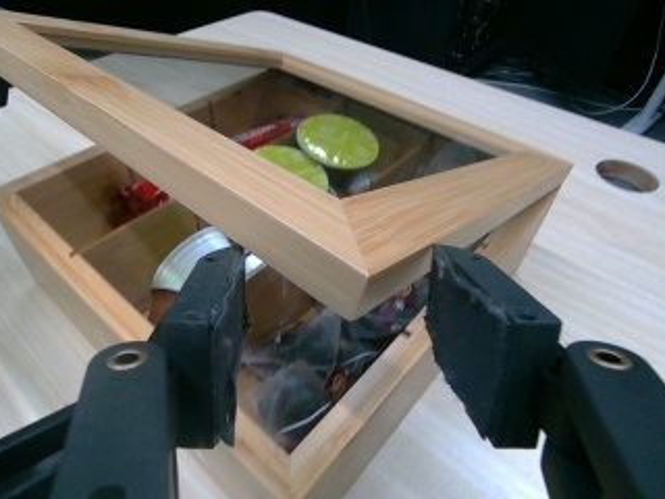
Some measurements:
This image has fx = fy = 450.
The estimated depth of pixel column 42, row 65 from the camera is 6.1 in.
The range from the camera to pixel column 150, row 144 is 4.6 in.
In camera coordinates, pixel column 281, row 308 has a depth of 9.3 in.
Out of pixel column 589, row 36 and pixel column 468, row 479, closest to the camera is pixel column 468, row 479.
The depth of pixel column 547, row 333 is 2.8 in.
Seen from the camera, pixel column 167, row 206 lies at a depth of 9.1 in.
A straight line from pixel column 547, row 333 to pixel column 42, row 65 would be 7.1 in long.
